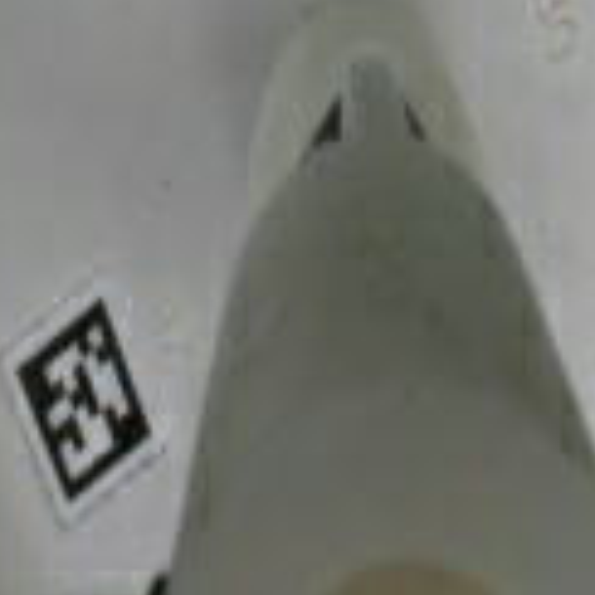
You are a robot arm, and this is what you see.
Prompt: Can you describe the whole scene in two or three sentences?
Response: A large, smooth grey tapered shape fills the middle of this blurry close-up, narrowing toward the top. Behind it is a pale surface with faint raised numbers, and a black-and-white patterned square tag sits on the left.

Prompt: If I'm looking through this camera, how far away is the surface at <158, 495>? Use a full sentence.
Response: The distance from the camera to the surface at <158, 495> is 6.6in.

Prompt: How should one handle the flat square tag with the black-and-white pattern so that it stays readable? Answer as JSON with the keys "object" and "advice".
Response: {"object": "black-and-white patterned tag", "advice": "Keep it flat, clean and uncovered, and avoid scratching or peeling it."}

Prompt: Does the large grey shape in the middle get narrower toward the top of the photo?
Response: Yes, it tapers toward the top.

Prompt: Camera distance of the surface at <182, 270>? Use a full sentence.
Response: The range from the camera to the surface at <182, 270> is 6.2in.

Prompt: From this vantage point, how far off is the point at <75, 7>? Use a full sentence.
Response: Looking through the camera, the point at <75, 7> is about 5.8in away.

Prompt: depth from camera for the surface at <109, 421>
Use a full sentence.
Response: In camera coordinates, the surface at <109, 421> has a depth of 6.5in.

